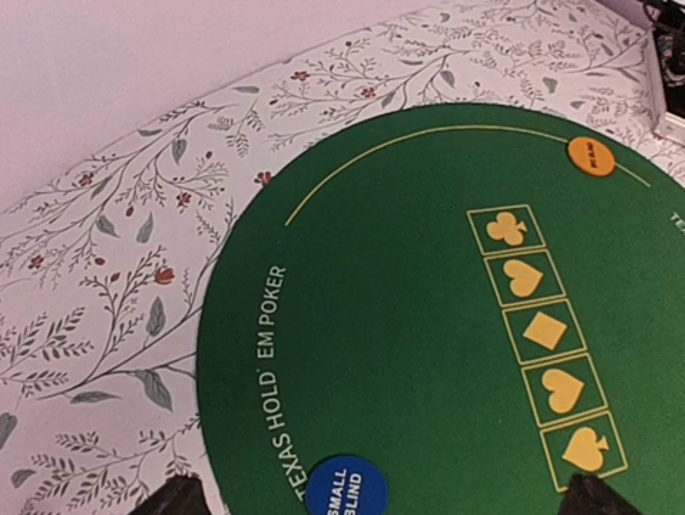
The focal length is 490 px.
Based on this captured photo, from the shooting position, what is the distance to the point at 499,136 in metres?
0.430

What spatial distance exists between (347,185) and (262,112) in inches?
4.95

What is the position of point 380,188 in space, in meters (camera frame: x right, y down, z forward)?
(0.031, -0.056, 0.395)

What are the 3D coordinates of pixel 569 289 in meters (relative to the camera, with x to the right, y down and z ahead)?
(0.171, 0.024, 0.342)

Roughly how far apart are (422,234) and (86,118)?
31.9cm

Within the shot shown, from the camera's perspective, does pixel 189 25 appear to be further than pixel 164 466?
Yes

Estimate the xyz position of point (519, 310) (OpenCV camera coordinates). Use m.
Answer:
(0.127, 0.038, 0.333)

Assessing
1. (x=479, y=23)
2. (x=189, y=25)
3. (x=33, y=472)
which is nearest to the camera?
(x=33, y=472)

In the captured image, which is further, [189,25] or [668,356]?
[189,25]

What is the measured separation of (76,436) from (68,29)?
1.020ft

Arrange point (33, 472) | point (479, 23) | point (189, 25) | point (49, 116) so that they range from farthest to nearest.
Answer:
point (479, 23)
point (189, 25)
point (49, 116)
point (33, 472)

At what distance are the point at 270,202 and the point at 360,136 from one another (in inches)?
4.16

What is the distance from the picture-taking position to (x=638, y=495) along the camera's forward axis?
0.255 meters

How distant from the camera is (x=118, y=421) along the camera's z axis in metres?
0.295

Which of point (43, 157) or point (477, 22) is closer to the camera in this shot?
point (43, 157)

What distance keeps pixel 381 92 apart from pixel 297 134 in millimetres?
100

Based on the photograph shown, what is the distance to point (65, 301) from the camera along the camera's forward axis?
34.3 centimetres

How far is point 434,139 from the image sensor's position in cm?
42.7

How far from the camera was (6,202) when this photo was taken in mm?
391

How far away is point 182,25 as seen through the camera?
0.397 meters

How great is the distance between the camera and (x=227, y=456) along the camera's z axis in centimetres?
28.2

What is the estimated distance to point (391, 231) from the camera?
0.371 metres

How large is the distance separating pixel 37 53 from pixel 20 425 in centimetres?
28.7
